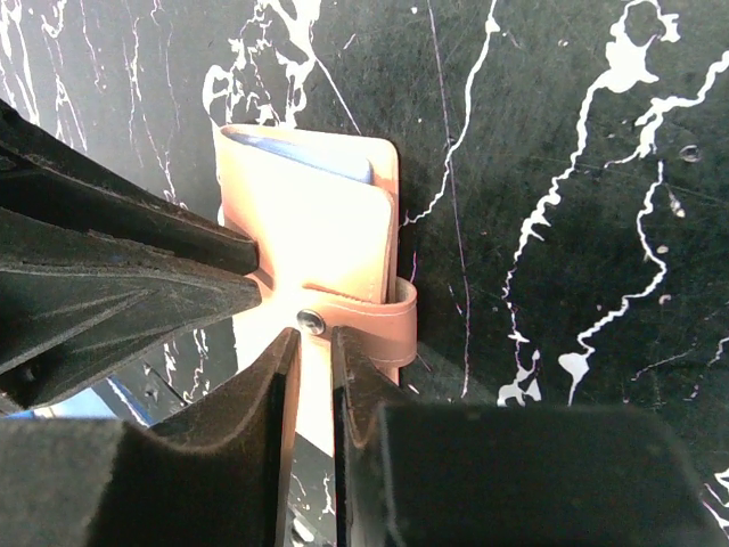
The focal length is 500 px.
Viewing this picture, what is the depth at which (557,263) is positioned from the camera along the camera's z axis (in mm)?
119

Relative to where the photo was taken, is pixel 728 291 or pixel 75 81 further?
pixel 75 81

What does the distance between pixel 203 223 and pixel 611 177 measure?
11.5 cm

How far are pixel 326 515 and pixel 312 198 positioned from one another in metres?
0.175

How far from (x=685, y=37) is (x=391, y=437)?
93 mm

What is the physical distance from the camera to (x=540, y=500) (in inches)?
1.21

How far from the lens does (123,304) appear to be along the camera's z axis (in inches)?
5.46

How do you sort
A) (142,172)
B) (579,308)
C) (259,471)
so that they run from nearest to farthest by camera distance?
1. (259,471)
2. (579,308)
3. (142,172)

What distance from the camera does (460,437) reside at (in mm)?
33

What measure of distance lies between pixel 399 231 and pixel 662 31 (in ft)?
0.254

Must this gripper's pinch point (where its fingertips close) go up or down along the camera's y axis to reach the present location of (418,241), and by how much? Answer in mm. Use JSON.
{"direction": "up", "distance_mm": 28}

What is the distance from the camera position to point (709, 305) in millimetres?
102

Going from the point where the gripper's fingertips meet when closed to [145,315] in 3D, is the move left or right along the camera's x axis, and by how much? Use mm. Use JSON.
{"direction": "left", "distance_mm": 52}

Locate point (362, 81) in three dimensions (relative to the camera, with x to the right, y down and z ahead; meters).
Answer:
(-0.001, -0.053, 0.136)

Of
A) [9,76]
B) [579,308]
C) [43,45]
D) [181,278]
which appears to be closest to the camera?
[579,308]

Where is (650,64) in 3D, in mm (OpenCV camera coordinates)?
(53, -39, 94)

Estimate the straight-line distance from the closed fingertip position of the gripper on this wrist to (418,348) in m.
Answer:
0.035

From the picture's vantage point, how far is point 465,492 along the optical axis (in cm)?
3.1

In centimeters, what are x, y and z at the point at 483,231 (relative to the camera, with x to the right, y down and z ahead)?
(3.0, -1.1, 12.9)

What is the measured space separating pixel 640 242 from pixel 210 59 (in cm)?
14.9

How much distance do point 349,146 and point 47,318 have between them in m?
0.099

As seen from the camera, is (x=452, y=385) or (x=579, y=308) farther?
(x=452, y=385)

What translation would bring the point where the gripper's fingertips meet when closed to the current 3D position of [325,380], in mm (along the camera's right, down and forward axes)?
(2, 18, 21)

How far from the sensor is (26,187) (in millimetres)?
126

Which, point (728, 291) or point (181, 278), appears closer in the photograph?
point (728, 291)

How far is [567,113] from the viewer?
0.106 m

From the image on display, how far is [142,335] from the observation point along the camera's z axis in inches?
6.11
